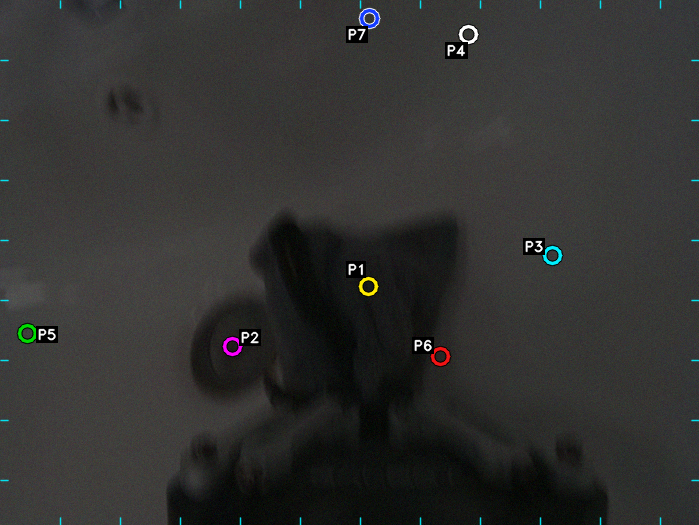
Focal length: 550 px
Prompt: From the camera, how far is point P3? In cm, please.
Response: The camera is 22 cm from point P3.

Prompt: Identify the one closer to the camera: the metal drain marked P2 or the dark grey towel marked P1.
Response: The nearer one is the dark grey towel.

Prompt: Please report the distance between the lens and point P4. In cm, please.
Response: Roughly 21 cm.

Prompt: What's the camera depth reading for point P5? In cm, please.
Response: Approximately 34 cm.

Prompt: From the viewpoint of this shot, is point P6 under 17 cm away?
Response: no

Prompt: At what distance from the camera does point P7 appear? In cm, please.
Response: It's roughly 22 cm from the lens.

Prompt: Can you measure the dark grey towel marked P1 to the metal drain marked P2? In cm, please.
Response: Just about 12 cm.

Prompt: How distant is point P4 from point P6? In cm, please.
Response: approx 13 cm

